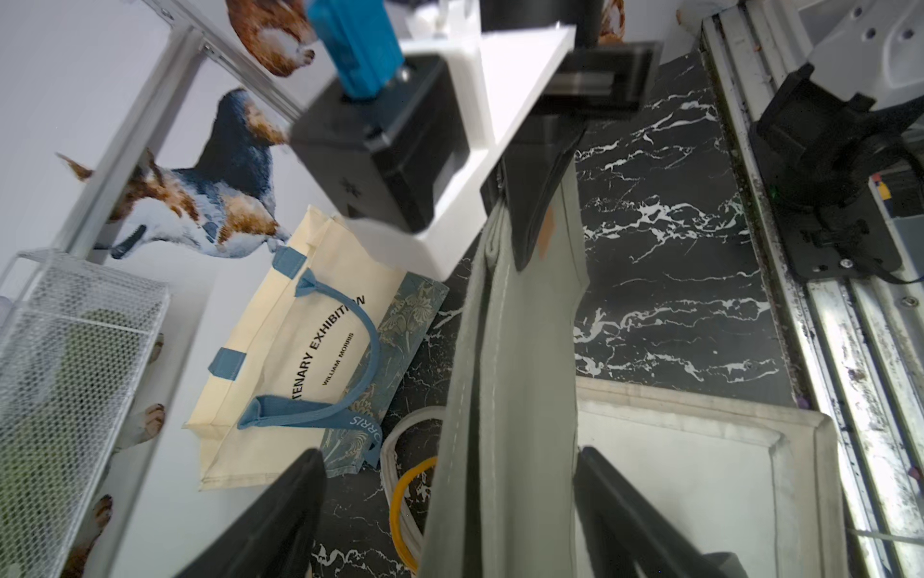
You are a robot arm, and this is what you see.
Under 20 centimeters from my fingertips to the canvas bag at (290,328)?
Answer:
no
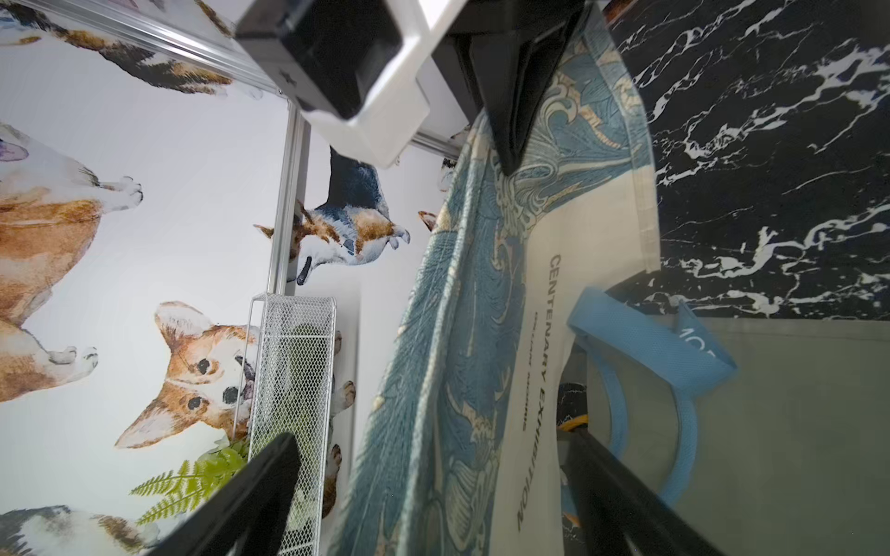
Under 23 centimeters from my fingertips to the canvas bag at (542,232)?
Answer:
yes
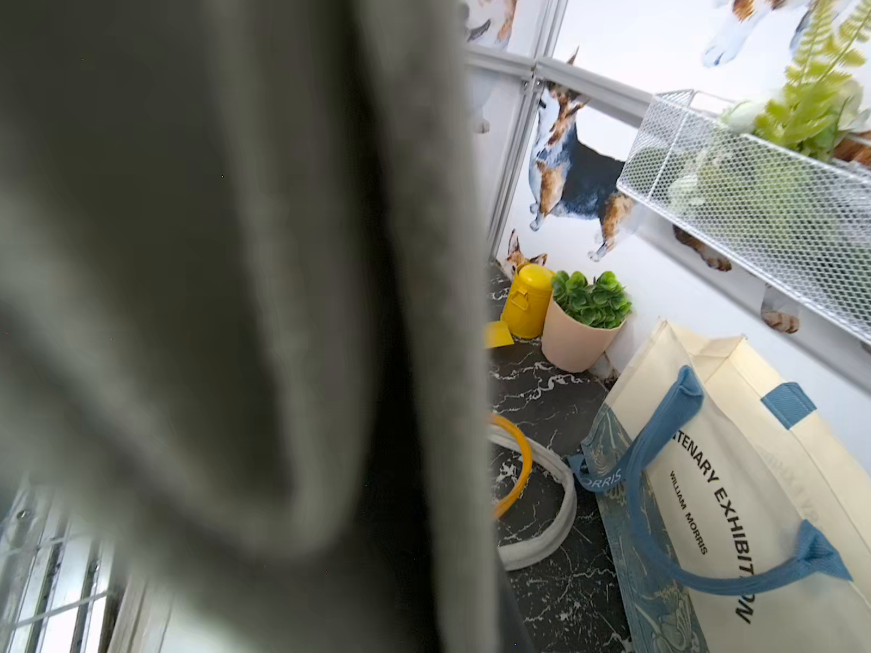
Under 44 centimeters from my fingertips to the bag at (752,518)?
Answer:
yes
